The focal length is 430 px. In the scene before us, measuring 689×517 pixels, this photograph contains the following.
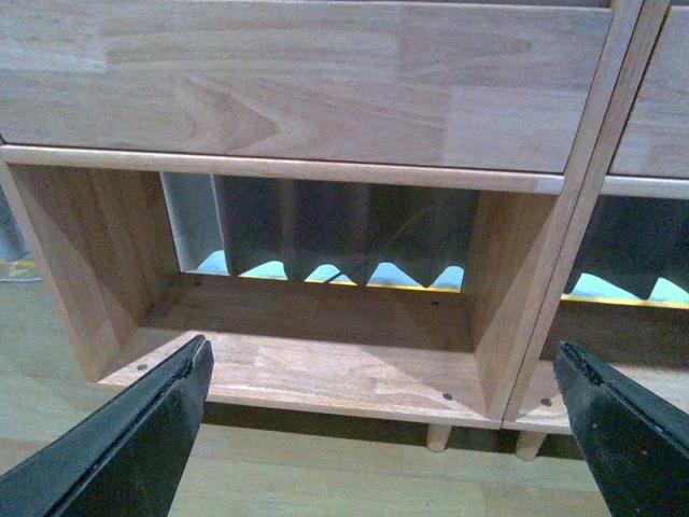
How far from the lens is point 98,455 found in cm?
6.4

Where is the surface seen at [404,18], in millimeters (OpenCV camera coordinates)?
(47, -194, 336)

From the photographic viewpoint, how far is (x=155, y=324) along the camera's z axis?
770 mm

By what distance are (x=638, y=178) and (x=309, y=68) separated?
31.4 centimetres

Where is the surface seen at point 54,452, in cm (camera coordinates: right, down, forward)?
(-4.4, 2.9, 6.5)

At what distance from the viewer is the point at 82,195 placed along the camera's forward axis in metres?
0.538

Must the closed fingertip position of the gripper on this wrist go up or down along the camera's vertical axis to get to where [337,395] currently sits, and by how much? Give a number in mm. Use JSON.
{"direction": "down", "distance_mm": 173}

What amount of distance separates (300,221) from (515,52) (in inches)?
21.48

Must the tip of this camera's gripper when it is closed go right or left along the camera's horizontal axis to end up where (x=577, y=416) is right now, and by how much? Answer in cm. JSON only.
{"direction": "right", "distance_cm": 4.2}

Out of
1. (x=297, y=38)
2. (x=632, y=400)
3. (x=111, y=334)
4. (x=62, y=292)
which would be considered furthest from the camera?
(x=111, y=334)

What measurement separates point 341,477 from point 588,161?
22.76 inches

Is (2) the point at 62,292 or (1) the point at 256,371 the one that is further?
(1) the point at 256,371

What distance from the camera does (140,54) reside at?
1.212 ft

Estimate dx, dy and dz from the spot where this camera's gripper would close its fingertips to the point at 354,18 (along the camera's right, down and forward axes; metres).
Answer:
(-0.001, -0.217, 0.238)

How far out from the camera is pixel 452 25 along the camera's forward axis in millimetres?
335

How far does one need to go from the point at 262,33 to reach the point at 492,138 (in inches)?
8.45

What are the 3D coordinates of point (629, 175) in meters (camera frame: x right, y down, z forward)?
(0.262, -0.083, 0.392)

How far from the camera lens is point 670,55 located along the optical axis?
33.6 centimetres

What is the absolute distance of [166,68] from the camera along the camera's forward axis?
373 millimetres

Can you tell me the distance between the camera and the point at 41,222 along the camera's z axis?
18.85 inches

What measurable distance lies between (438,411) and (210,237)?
563 millimetres

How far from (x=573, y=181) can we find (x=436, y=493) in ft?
1.702

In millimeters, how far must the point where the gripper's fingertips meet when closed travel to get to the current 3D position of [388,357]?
622

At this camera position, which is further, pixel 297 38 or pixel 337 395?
pixel 337 395

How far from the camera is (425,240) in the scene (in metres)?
0.830

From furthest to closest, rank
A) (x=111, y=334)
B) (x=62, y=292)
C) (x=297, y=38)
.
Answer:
(x=111, y=334), (x=62, y=292), (x=297, y=38)

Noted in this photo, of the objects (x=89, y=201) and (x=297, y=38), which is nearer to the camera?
(x=297, y=38)
